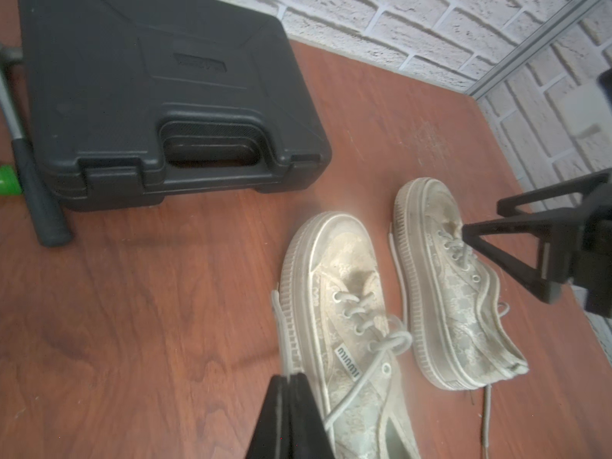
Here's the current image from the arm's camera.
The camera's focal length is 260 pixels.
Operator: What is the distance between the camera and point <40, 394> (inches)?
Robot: Close to 6.0 inches.
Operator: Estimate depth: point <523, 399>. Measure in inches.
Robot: 14.8 inches from the camera.
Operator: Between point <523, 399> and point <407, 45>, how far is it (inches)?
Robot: Roughly 24.1 inches in a straight line.
